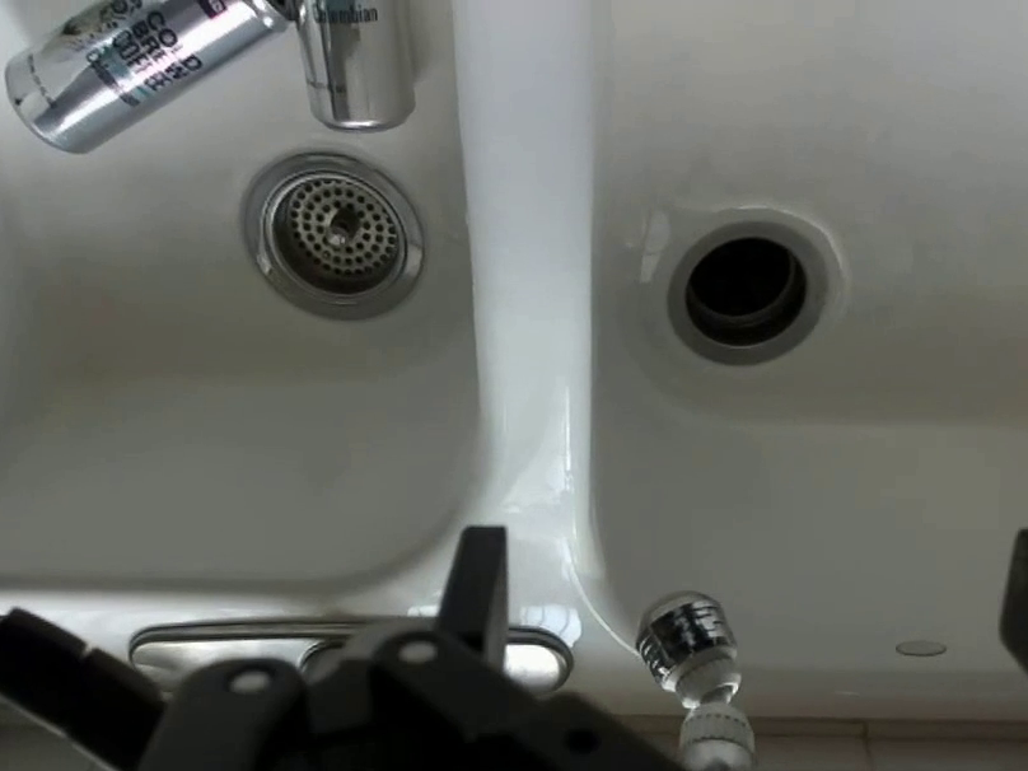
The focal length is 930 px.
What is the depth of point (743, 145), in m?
0.615
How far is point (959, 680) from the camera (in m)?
0.557
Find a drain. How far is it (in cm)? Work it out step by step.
Position in the image: (330, 220)
Opposite edges: (246, 236), (420, 236)
Apparent size = 420 - 246 = 174 px
Real size: about 11.2 cm
Distance = focal length * real size / apparent size = 930 * 11.2 / 174 = 59.9 cm
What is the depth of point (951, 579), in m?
0.609
